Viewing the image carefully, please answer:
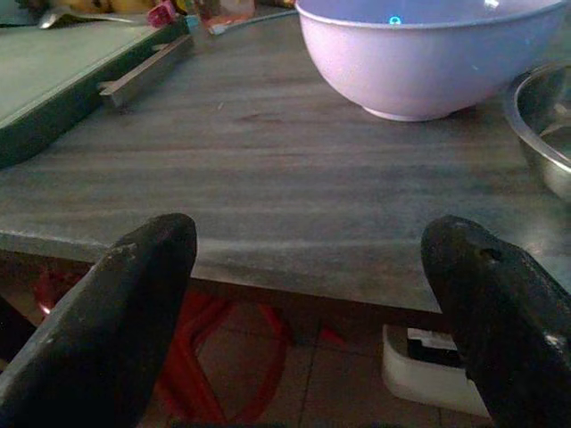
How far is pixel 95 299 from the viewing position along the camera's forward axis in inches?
2.37

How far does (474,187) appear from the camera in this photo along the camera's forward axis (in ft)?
0.505

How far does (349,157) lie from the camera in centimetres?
18.2

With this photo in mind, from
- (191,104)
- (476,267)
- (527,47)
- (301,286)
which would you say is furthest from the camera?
(191,104)

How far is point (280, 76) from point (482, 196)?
0.175m

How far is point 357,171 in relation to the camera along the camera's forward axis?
17.2 centimetres

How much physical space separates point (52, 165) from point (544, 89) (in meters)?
0.265

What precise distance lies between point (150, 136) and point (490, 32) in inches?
7.27

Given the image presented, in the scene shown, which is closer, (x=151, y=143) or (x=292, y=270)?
(x=292, y=270)

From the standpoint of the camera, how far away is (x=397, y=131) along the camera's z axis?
194 mm

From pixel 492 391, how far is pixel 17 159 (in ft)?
0.846

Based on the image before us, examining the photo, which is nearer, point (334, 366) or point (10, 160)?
point (10, 160)

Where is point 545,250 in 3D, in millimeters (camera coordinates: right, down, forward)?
(90, 13, 127)

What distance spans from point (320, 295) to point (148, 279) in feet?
0.245

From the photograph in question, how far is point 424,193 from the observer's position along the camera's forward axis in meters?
0.155

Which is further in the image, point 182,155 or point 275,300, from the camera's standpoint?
point 182,155

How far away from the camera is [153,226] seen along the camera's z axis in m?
0.082

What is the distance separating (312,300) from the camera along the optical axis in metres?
0.133

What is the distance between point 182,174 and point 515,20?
16.0 cm

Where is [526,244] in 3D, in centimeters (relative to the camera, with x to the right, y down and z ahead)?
(8.5, 1.1, 13.0)

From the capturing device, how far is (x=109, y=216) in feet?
0.548

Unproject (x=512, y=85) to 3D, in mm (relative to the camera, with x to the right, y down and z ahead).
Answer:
(104, -60, 169)

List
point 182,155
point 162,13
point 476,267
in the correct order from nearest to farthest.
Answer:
1. point 476,267
2. point 182,155
3. point 162,13
